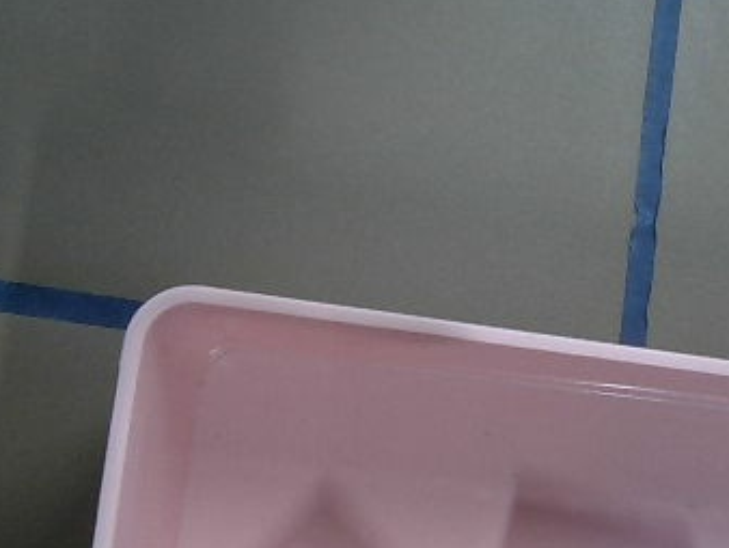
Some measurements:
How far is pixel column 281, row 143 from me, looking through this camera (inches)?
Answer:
I'd say 13.6in.
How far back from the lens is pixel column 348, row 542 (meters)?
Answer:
Roughly 0.333m.
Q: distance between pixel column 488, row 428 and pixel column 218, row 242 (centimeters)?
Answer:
Somewhere around 11.0cm.
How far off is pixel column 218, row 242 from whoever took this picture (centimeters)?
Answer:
About 34.0cm from the camera.
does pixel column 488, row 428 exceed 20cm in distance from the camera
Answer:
yes
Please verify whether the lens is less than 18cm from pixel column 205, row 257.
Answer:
no
